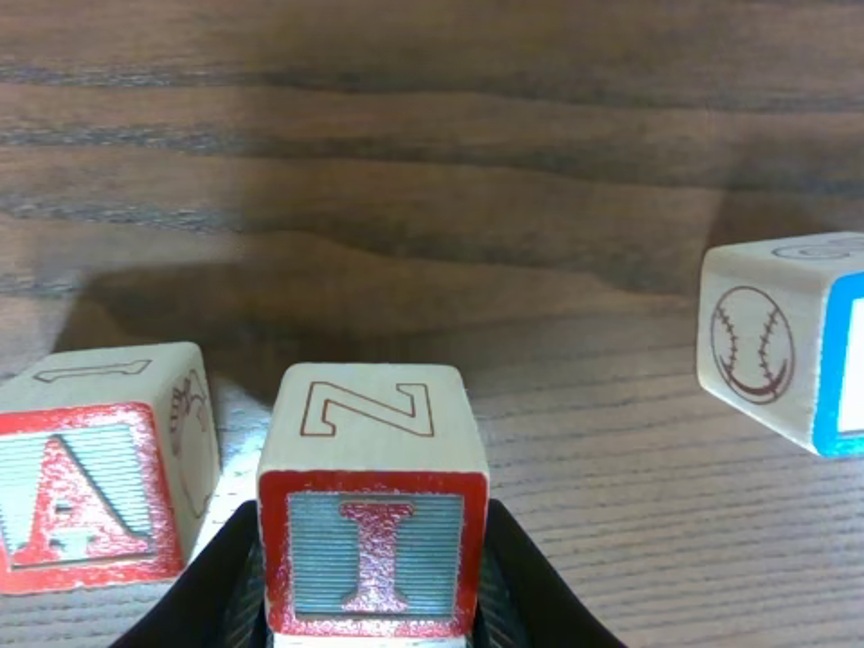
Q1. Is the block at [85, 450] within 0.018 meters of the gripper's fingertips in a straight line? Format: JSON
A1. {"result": false}

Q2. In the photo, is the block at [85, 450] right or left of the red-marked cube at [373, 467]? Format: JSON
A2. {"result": "left"}

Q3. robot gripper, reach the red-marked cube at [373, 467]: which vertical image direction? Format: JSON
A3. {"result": "up"}

